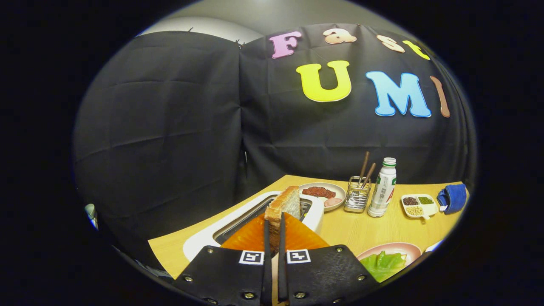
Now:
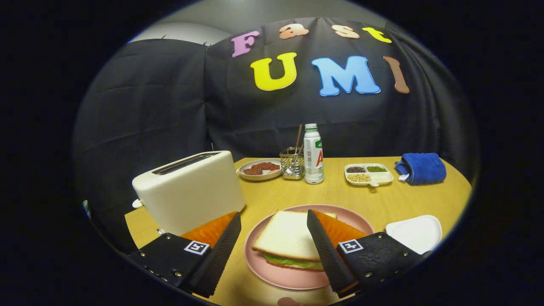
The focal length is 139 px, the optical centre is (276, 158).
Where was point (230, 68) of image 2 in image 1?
[272, 70]
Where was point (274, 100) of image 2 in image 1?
[324, 113]
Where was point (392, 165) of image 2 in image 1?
[435, 195]
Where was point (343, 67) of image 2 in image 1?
[398, 84]
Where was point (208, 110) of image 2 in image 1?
[244, 115]
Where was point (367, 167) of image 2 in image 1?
[418, 198]
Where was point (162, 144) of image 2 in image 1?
[190, 151]
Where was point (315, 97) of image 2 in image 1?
[369, 115]
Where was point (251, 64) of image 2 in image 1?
[297, 69]
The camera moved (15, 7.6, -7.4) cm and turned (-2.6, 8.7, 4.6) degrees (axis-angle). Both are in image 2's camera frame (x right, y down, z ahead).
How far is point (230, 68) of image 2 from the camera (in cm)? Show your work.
Same point in image 1: (272, 70)
Lens distortion: too large to triangulate
Depth ≈ 81.5 cm
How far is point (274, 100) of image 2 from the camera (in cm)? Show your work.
Same point in image 1: (324, 113)
Lens distortion: too large to triangulate
Depth ≈ 77.3 cm
